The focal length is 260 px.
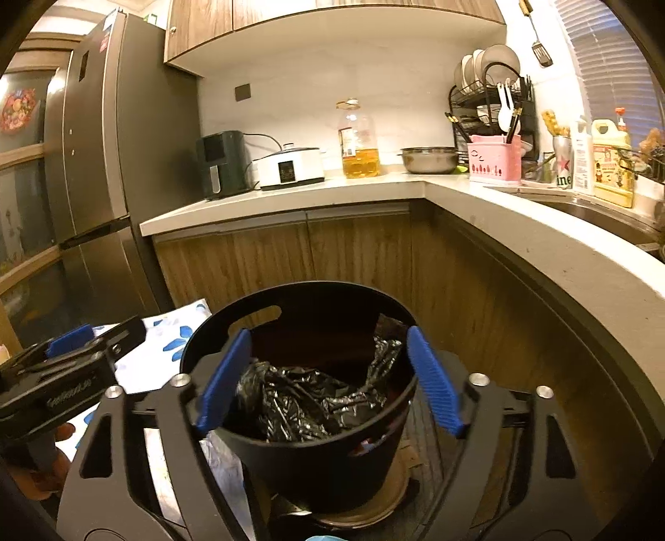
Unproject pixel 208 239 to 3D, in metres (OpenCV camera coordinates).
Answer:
(-0.399, -0.084, 0.766)

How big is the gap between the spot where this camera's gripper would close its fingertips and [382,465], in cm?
18.8

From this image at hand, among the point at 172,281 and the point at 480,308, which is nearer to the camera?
the point at 480,308

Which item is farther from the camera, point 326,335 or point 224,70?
point 224,70

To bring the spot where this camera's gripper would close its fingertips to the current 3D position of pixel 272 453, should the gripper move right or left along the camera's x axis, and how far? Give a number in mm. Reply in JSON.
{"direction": "left", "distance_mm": 36}

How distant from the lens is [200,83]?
3.333 feet

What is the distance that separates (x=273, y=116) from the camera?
1.09 meters

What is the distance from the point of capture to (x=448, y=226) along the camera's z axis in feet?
1.80

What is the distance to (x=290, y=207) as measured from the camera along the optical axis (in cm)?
68.8

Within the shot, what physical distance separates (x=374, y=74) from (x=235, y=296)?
1.19 meters

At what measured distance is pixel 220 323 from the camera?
0.887 ft

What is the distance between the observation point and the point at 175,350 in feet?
1.11

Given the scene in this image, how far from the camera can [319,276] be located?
2.555ft

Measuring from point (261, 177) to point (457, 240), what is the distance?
769mm

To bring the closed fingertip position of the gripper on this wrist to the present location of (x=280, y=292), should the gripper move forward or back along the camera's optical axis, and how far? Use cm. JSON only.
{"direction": "forward", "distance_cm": 19.3}

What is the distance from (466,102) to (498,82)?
0.860ft

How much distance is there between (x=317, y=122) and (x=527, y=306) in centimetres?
116.6

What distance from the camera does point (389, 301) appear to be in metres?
0.26

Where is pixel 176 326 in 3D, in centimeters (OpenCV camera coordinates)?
(-28.8, 11.6, 40.6)

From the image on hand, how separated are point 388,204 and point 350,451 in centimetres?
63.5

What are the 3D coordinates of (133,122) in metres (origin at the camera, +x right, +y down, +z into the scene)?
(-0.758, -0.548, 0.638)

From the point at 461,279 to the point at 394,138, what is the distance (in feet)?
2.90

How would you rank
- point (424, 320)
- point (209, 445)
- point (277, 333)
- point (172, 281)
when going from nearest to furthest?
point (209, 445) < point (277, 333) < point (424, 320) < point (172, 281)

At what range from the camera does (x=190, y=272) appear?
0.82m

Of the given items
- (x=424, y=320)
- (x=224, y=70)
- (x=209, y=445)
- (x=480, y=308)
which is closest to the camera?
(x=209, y=445)

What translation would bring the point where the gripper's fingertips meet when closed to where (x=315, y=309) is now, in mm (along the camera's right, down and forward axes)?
(-19, 22, 201)

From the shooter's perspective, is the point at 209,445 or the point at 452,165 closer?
the point at 209,445
